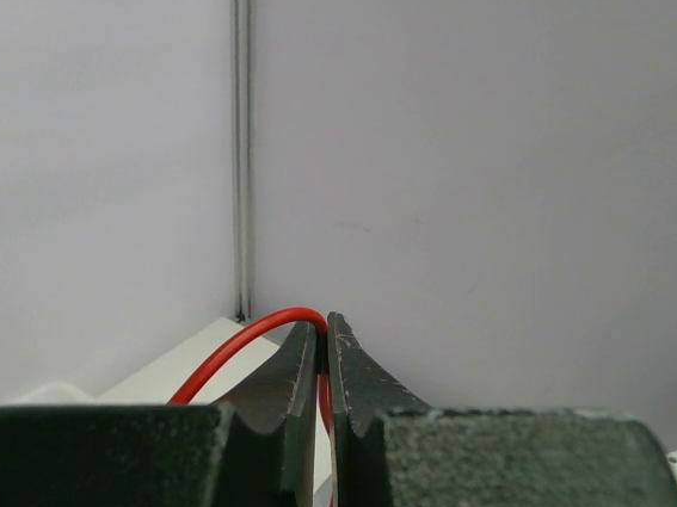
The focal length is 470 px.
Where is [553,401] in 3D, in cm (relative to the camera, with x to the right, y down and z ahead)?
(34.7, 23.9, 75.1)

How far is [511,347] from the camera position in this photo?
75.8 centimetres

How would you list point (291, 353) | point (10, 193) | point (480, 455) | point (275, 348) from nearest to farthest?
point (480, 455), point (291, 353), point (10, 193), point (275, 348)

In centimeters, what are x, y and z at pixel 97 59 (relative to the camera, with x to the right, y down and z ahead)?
(-32.3, -26.0, 62.3)

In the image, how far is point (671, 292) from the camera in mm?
606

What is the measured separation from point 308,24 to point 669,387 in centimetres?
75.4

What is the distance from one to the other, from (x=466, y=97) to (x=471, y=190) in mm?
132

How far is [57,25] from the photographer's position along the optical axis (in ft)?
1.869

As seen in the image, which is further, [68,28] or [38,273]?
[38,273]

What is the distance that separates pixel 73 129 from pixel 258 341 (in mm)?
533

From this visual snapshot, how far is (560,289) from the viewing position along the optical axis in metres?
0.683

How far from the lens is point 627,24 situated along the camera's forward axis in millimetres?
538

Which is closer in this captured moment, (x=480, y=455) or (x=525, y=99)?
(x=480, y=455)

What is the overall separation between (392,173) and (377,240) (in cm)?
12.3

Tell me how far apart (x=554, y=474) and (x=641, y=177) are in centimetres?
66.4

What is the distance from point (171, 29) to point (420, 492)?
2.637 ft

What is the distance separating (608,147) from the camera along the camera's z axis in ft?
1.929

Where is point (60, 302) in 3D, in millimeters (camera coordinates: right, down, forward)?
(-417, 73, 684)

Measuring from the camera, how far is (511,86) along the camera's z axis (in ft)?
2.049

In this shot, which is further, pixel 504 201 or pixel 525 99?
pixel 504 201

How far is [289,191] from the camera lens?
0.895 metres

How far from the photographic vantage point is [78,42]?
0.596 metres

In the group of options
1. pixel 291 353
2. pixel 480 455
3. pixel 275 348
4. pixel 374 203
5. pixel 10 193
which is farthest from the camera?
pixel 275 348
